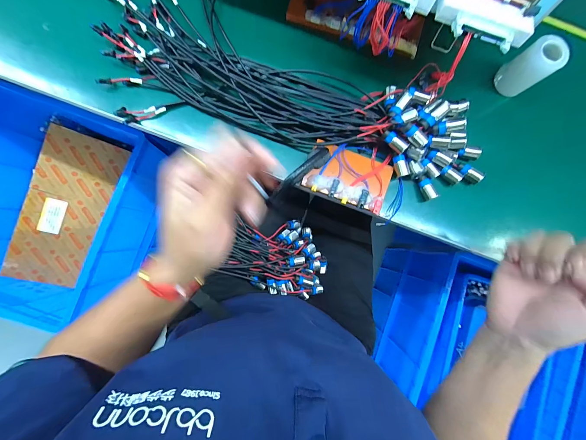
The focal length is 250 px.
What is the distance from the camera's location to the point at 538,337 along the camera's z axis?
0.820ft

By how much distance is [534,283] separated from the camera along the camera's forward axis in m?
0.264

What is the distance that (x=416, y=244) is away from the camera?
885mm

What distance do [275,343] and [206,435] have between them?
8.8cm

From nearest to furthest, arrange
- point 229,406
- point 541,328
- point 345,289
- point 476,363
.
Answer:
point 229,406, point 541,328, point 476,363, point 345,289

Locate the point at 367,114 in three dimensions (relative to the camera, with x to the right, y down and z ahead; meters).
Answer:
(0.104, -0.147, 0.346)

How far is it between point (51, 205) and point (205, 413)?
0.863 metres

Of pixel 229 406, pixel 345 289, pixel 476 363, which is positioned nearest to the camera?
pixel 229 406

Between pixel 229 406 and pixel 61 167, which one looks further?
pixel 61 167

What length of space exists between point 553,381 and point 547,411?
0.272ft

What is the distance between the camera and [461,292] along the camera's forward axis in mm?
673

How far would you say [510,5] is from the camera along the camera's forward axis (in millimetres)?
259

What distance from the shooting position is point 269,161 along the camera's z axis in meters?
0.183

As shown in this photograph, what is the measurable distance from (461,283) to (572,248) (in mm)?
494

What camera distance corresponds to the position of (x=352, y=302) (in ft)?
1.594

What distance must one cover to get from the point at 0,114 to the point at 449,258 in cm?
125.9

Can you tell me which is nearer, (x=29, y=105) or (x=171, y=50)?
(x=171, y=50)

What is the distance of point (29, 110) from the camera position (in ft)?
2.306

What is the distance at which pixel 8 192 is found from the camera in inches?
27.82

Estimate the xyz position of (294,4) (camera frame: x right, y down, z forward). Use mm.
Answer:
(3, -311, 358)

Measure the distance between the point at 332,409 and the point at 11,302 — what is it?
2.794 feet

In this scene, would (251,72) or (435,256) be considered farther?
(435,256)

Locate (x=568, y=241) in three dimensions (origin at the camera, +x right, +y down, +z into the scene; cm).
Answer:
(27.8, 2.1, 25.0)
